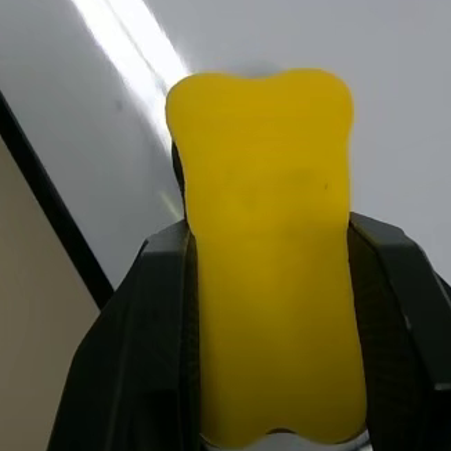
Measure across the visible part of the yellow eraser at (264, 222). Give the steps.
Physical size ≈ 6.1 cm
Endpoints: (258, 78), (273, 432)
Size in pixels = √((273 − 258)² + (432 − 78)²) = 354 px
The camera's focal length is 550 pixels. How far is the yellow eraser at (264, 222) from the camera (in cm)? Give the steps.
Distance from the camera = focal length × physical size ÷ size in pixels = 550 × 6.1 ÷ 354 = 9.5 cm
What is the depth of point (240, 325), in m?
0.088
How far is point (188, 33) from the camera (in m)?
0.126
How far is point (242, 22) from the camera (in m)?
0.128
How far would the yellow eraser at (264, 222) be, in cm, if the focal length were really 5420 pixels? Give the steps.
Distance from the camera = focal length × physical size ÷ size in pixels = 5420 × 6.1 ÷ 354 = 93.4 cm
